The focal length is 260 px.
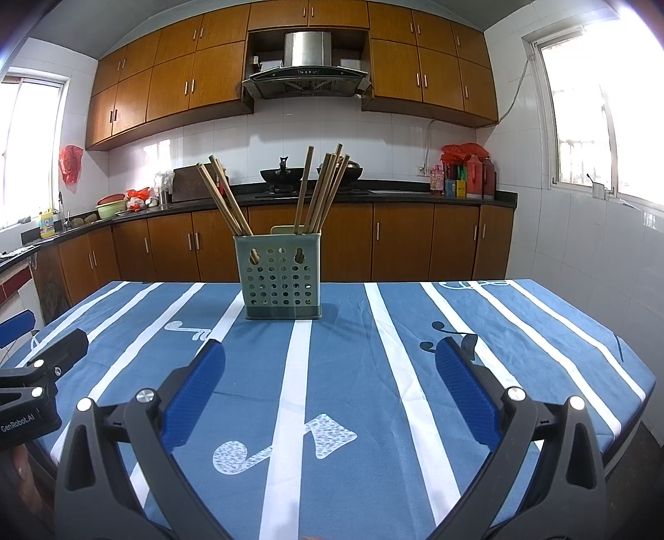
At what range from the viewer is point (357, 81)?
4.732 feet

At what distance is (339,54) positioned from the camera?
1.616 m

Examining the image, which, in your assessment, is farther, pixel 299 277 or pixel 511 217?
pixel 511 217

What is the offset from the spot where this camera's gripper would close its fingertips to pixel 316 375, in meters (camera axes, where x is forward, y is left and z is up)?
(0.162, 0.018, -0.090)

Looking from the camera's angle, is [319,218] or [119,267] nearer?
[319,218]

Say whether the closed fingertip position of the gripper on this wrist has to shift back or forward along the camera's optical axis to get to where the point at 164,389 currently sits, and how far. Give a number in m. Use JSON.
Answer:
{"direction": "back", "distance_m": 0.063}

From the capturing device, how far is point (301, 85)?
4.911 ft

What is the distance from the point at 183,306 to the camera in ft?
1.469

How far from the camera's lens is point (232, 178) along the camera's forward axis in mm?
1908

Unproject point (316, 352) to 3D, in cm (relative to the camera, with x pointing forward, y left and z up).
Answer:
(33.7, 2.1, -11.1)

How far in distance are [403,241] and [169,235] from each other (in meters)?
1.553

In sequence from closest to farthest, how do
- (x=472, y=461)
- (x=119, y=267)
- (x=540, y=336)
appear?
(x=472, y=461)
(x=540, y=336)
(x=119, y=267)

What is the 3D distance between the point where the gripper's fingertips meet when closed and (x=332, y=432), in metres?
0.144

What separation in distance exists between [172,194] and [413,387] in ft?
7.453

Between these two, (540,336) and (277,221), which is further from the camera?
(277,221)

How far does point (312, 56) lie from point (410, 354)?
1983 millimetres

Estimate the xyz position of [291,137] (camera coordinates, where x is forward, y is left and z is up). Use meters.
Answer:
(1.851, 0.320, 1.079)

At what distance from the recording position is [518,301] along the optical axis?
461 mm

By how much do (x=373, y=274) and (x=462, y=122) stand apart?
5.371 feet

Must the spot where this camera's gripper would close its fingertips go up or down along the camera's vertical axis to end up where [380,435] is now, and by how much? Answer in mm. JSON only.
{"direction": "down", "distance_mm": 121}

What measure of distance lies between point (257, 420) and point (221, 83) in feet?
6.471

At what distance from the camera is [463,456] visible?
0.545 feet

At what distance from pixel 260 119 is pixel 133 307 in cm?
189.6

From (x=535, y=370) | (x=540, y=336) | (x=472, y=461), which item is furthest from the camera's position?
(x=540, y=336)

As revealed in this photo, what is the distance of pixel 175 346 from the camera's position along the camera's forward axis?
1.065 feet

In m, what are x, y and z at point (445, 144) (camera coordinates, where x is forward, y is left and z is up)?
(1.939, -1.038, 1.142)

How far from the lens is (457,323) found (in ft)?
1.307
